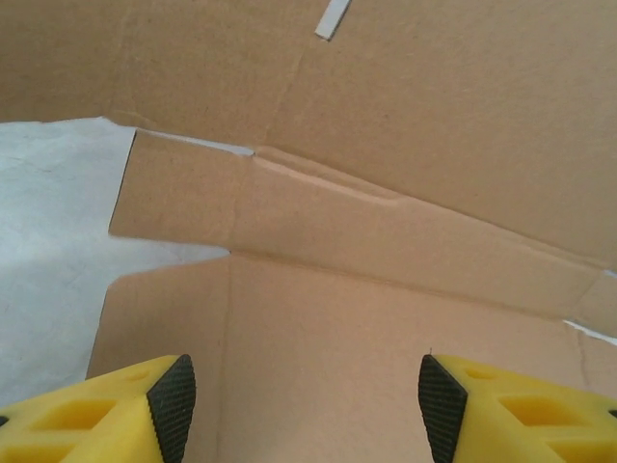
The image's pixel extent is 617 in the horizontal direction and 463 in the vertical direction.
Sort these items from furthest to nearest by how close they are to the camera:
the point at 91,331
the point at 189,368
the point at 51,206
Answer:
the point at 51,206
the point at 91,331
the point at 189,368

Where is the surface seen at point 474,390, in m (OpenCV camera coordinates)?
(0.032, 0.029, 0.069)

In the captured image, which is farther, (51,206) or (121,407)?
(51,206)

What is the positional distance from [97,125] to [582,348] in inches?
15.06

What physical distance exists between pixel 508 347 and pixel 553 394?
0.716 ft

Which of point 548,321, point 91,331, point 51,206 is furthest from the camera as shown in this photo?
point 548,321

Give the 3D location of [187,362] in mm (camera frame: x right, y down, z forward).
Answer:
(-27, 30, 89)

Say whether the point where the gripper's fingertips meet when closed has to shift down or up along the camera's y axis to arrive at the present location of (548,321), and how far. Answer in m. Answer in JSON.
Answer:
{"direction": "down", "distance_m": 0.032}

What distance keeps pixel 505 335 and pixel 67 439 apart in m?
0.28

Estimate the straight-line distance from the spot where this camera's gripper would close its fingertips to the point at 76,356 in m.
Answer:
0.15

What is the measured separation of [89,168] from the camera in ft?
0.78

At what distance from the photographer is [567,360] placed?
26.9cm

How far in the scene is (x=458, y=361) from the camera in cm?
8.3

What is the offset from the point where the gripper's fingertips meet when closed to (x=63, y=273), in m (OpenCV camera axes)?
(-0.130, -0.013, 0.109)

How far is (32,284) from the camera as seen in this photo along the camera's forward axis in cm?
19.5

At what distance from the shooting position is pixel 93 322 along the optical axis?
0.20m

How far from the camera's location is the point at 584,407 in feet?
0.21

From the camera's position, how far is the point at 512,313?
27.5 centimetres

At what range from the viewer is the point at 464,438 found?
0.07 m

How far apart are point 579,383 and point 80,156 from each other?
369 mm

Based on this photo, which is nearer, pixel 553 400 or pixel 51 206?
pixel 553 400

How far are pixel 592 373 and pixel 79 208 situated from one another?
14.27 inches

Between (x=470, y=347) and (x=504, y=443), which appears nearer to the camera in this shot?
(x=504, y=443)

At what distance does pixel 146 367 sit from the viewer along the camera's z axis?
0.08 meters

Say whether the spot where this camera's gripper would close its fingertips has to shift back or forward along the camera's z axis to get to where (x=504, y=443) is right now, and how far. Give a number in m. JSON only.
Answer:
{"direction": "back", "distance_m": 0.037}

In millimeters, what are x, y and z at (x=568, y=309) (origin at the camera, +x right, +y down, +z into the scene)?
(206, 59, 291)

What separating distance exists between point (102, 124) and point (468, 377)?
26.7 centimetres
